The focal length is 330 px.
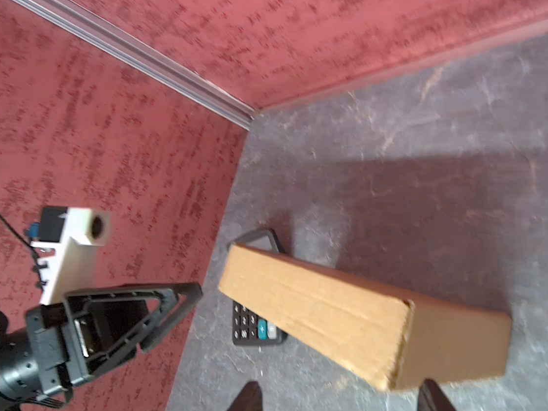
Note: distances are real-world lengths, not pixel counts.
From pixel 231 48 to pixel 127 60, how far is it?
0.216m

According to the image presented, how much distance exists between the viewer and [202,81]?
2.297 ft

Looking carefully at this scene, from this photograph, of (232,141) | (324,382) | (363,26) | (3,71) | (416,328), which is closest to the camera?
(416,328)

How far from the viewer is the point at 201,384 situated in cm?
57.1

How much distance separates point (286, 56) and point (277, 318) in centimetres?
40.1

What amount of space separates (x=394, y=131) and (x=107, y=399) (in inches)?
26.16

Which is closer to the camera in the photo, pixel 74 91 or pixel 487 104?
pixel 487 104

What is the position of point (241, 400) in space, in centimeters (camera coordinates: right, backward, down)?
(-0.7, -8.6, 4.6)

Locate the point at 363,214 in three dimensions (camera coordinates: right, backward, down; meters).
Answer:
(0.108, -0.384, 0.010)

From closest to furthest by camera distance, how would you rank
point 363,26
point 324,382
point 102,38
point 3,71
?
point 324,382 → point 363,26 → point 3,71 → point 102,38

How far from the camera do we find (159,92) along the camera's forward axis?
690 millimetres

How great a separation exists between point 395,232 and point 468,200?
82mm

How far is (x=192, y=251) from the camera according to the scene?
731 mm

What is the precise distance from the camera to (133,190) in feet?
2.202

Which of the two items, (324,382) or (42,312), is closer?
(42,312)

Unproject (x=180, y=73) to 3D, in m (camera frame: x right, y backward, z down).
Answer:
(-0.169, -0.682, -0.236)

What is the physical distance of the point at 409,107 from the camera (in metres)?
0.370

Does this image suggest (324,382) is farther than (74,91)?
No

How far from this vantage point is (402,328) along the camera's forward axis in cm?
15.3

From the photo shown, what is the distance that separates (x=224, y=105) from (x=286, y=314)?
1.901ft

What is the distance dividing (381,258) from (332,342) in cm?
17.9

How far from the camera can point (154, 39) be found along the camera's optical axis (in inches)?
24.33

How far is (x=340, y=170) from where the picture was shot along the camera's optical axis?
0.440 metres
